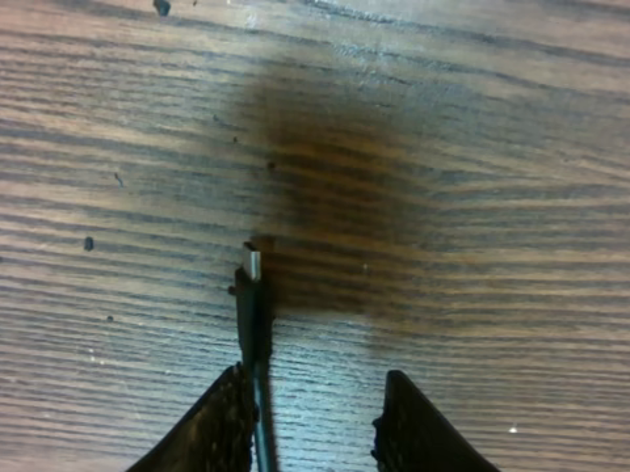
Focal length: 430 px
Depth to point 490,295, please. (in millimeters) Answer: 111
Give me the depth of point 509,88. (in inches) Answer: 3.9
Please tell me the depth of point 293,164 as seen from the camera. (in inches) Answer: 4.2
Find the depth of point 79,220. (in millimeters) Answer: 113
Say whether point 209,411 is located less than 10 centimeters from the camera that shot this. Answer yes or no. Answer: yes
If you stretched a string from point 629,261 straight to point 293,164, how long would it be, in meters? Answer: 0.089
